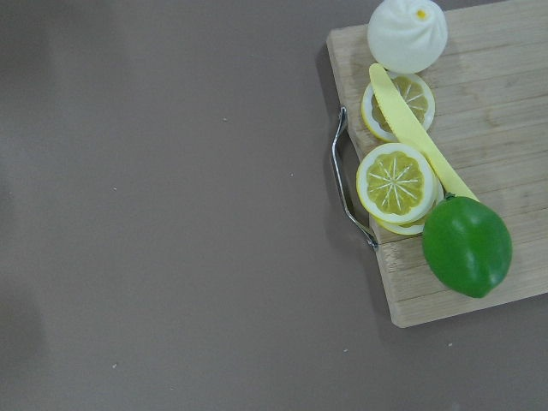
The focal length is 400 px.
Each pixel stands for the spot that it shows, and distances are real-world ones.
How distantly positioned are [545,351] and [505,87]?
219 millimetres

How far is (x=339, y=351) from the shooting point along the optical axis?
0.315 meters

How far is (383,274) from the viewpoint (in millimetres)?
314

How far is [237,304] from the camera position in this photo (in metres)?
0.314

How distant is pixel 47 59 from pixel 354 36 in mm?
250

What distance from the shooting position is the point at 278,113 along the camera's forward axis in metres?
0.329

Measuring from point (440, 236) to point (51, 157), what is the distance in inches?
11.84

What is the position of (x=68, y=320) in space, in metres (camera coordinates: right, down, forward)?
(-0.159, 0.087, 0.306)

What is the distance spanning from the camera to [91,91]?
1.058 ft

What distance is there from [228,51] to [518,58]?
0.243m

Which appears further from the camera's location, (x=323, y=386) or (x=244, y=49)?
(x=244, y=49)

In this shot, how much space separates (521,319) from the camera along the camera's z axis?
0.325 meters

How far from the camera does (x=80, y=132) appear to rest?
0.319m

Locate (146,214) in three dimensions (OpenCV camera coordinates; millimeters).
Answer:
(-101, 5, 316)

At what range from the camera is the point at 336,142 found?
323 millimetres

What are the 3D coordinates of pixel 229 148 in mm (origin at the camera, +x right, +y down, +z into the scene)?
(-36, -48, 324)

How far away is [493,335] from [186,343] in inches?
9.72

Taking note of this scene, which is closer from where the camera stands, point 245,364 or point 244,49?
point 245,364

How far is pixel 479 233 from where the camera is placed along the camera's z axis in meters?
0.265

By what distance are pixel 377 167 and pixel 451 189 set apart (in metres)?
0.063
